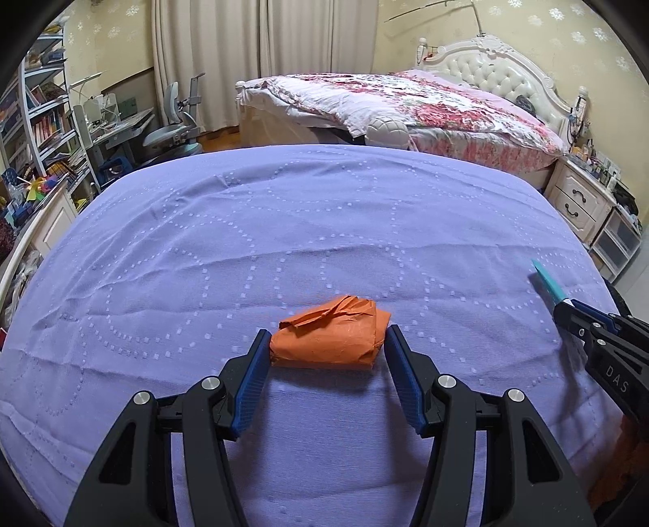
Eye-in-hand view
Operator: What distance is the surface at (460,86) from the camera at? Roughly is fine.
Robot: 145 cm
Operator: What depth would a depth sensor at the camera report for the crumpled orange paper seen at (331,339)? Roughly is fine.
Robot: 11 cm
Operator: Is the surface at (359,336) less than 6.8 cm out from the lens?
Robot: nope
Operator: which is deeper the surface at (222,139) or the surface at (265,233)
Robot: the surface at (222,139)
